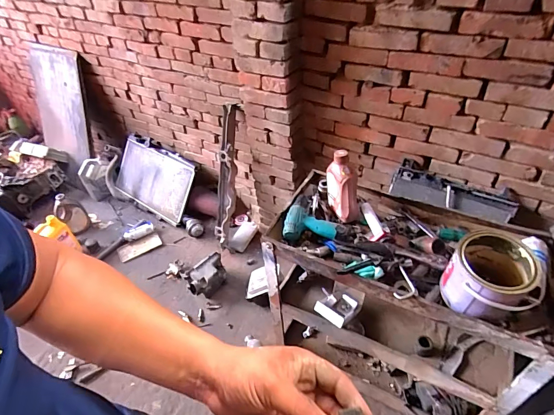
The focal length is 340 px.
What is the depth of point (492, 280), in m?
0.70
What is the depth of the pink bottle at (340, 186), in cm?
104.5
